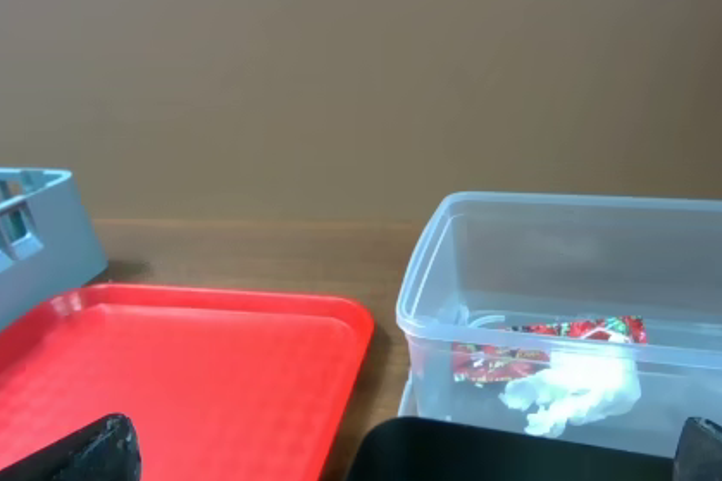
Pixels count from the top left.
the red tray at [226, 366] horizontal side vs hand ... left
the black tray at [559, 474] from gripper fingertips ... 219 mm
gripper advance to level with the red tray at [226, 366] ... 260 mm
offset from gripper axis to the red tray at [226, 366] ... 134 mm to the left, then 184 mm down
